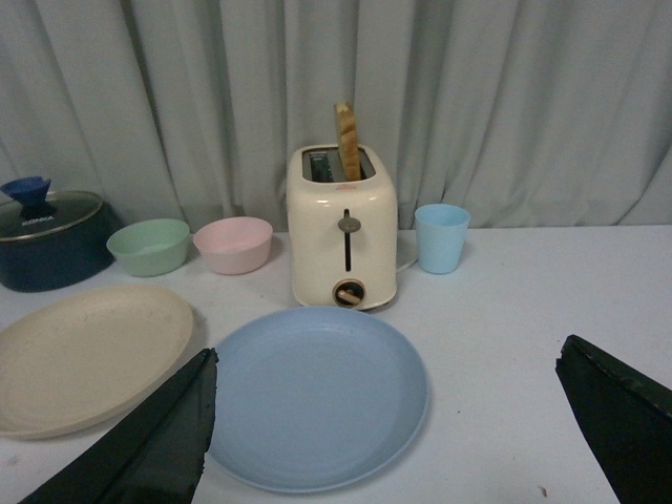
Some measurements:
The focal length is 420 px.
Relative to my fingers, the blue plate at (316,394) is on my left.
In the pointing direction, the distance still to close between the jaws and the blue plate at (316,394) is 22 cm.
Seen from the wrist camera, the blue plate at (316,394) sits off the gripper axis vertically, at 26 cm down.
